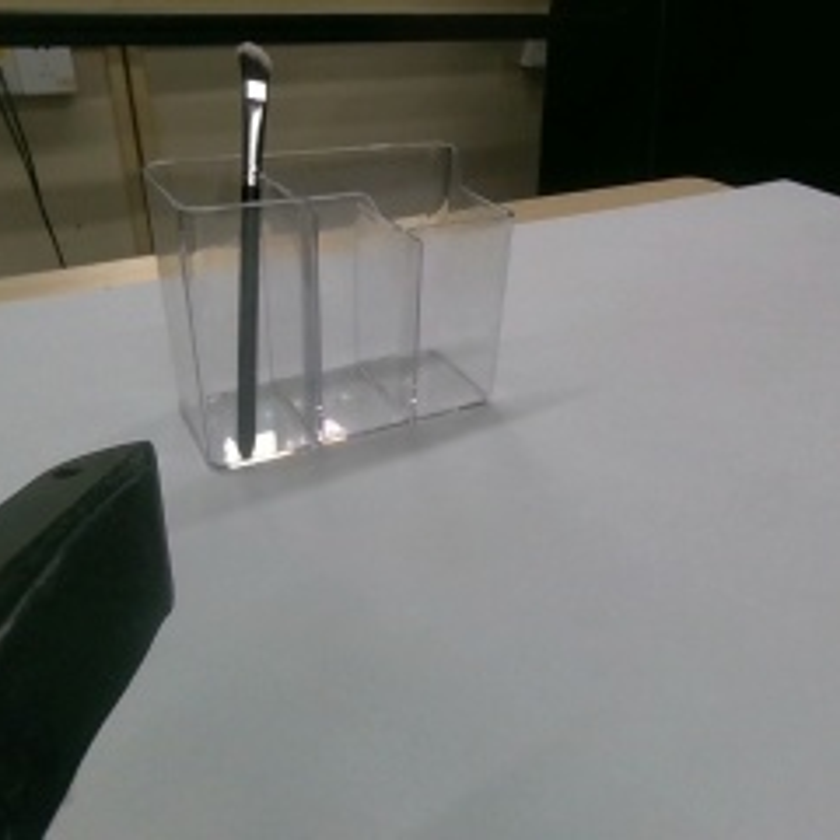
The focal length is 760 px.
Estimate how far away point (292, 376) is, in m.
0.28
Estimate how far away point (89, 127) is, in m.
1.36
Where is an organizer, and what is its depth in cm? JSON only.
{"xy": [386, 243], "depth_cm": 27.2}
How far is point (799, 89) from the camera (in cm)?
123.6
